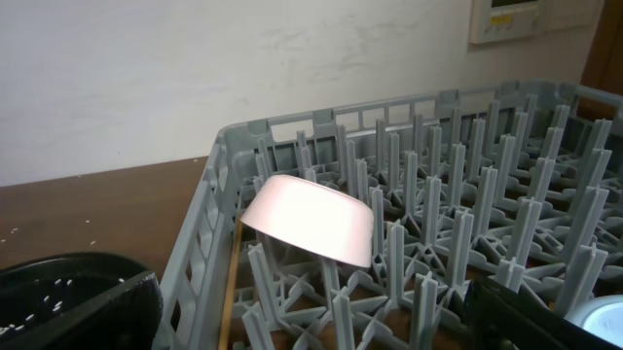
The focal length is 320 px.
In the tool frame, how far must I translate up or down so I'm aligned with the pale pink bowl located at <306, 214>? down: 54 mm
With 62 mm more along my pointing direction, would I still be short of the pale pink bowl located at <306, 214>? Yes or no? yes
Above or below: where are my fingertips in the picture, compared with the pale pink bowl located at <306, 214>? below
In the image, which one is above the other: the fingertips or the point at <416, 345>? the fingertips
